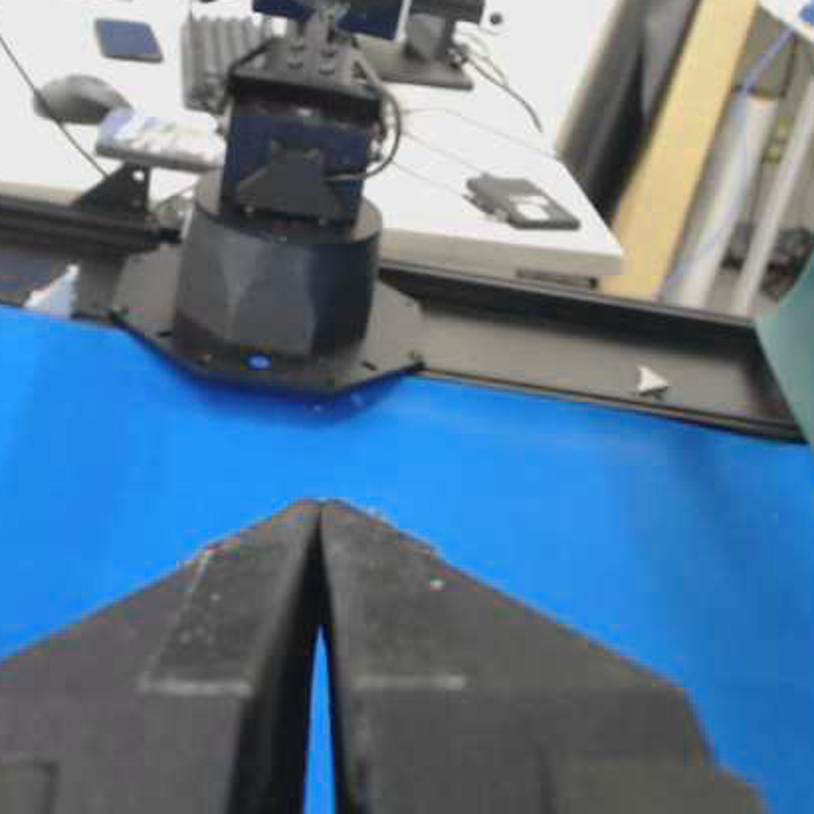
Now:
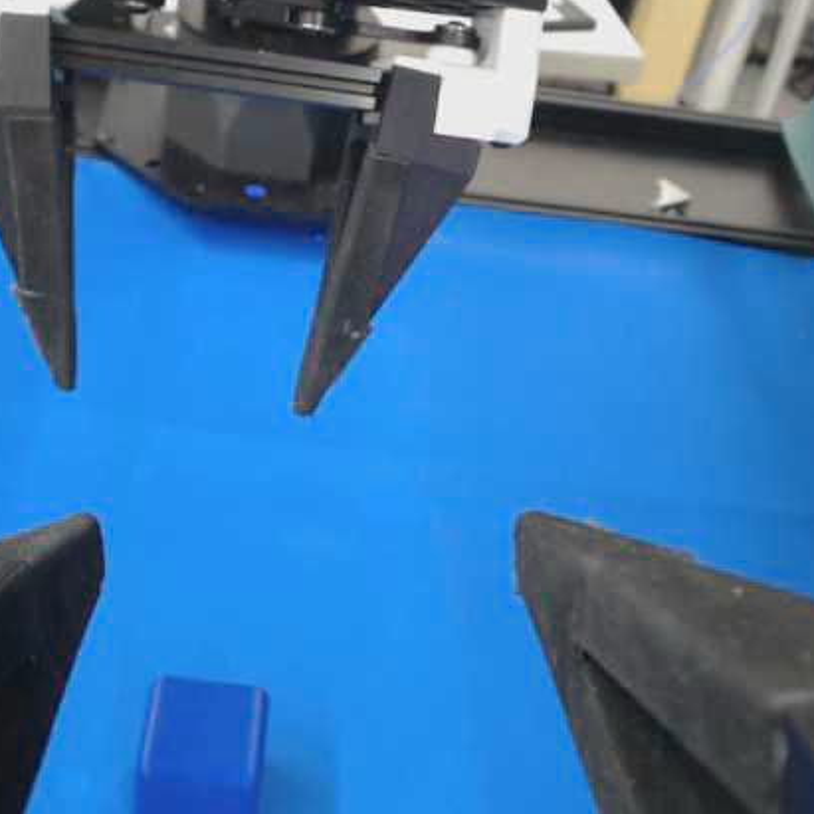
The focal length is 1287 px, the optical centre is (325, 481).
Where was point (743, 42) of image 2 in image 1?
[720, 246]
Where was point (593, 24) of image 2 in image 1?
[577, 224]
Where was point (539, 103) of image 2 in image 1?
[524, 294]
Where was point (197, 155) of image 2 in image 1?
[205, 327]
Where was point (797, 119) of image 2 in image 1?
[768, 318]
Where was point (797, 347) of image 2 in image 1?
[769, 527]
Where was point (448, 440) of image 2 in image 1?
hidden
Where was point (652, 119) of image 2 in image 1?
[633, 312]
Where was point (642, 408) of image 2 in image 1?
[622, 579]
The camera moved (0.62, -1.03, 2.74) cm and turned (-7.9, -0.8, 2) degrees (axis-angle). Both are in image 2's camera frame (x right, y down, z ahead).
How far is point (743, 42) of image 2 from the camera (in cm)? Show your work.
Same point in image 1: (720, 246)
Lens distortion: small
With the camera's turn undone = (720, 246) rotated by (7.9, 0.8, -2) degrees = (743, 40)
Shift in y = 40 − 42 = -2 px, too small to triangulate
Depth ≈ 268.1 cm
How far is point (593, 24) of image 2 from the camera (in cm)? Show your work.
Same point in image 1: (577, 224)
Lens distortion: small
With the camera's turn undone = (577, 224) rotated by (7.9, 0.8, -2) degrees = (593, 22)
Shift in y = 22 − 24 = -2 px, too small to triangulate
Depth ≈ 119.1 cm
